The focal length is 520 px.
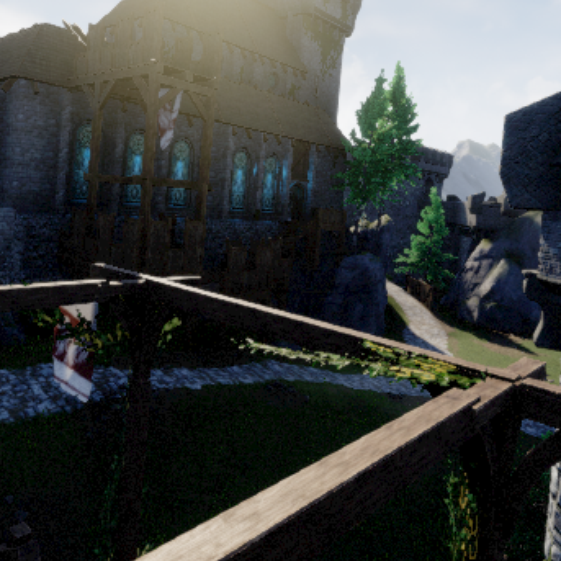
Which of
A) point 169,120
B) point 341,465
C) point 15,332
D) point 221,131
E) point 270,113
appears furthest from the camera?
point 270,113

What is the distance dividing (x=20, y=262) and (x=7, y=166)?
4600mm

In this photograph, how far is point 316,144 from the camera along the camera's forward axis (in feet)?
124

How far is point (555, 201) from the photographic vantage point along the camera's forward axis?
9838 millimetres

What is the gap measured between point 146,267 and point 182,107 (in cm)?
1239

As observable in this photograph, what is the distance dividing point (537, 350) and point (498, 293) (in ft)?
25.2

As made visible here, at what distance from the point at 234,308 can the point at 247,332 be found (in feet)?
62.0

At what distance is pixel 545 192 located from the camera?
32.5 ft

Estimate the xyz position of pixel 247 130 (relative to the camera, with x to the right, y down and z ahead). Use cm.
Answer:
(-210, -960, 3210)

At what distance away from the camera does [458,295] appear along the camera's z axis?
52725 mm

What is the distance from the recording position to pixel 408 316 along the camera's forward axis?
45065 millimetres

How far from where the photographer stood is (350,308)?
38.1m

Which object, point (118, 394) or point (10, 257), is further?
point (10, 257)

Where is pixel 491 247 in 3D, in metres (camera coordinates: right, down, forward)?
(19.28, -3.37, 50.39)

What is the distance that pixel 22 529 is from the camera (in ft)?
32.9

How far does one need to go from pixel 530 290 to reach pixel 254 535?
9284 mm

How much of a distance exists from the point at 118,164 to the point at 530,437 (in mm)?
22785

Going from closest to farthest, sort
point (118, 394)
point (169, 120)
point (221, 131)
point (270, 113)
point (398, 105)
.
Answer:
point (118, 394) < point (169, 120) < point (221, 131) < point (270, 113) < point (398, 105)

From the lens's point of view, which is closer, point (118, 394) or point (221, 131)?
point (118, 394)

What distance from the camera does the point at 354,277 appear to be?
123 feet

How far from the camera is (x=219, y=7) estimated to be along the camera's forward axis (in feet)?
113

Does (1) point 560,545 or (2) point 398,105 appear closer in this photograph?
(1) point 560,545

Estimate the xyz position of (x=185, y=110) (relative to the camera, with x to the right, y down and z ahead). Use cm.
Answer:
(-534, -958, 2796)
